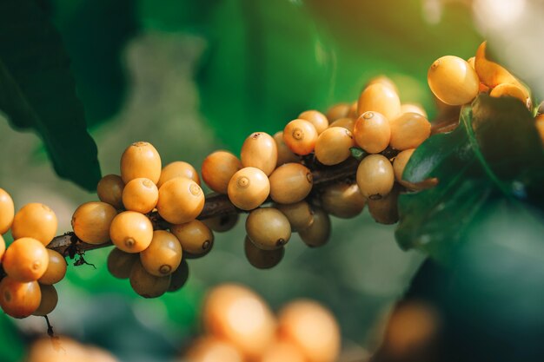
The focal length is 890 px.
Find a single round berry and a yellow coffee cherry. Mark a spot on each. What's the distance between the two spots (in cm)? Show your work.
Single round berry: at (35, 223), depth ~ 25.3 cm
Yellow coffee cherry: at (453, 81), depth ~ 26.0 cm
Difference across the image ~ 12.7 cm
Depth difference = 26.0 - 25.3 = 0.7 cm
Distance = sqrt(difference across the image**2 + depth difference**2) = sqrt(12.7**2 + 0.7**2) = 12.7 cm
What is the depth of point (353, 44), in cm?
34.7
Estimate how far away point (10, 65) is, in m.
0.303
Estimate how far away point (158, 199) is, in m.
0.264
